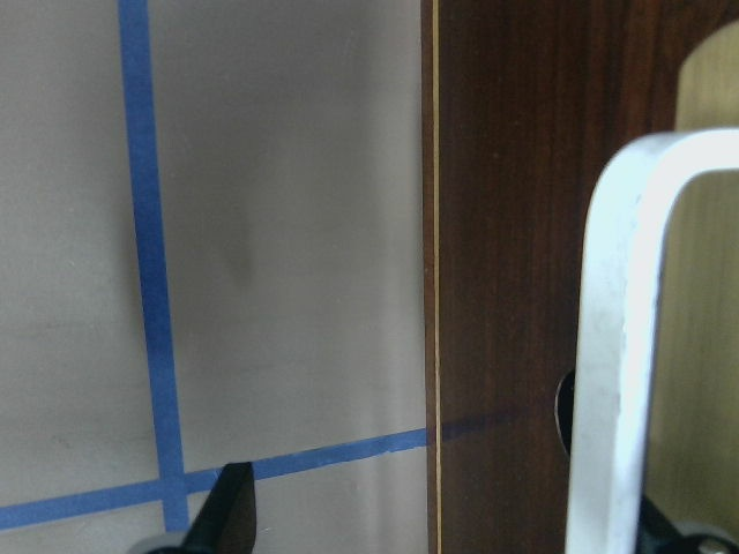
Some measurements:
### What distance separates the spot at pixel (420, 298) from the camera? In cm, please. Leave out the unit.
26.0

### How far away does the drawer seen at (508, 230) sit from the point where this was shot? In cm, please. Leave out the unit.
19.1

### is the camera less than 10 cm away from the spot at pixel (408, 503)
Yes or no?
no

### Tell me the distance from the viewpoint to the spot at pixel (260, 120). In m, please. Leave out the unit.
0.217

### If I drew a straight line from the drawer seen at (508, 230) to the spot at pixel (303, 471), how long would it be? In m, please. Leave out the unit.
0.149

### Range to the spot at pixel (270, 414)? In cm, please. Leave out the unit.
24.2

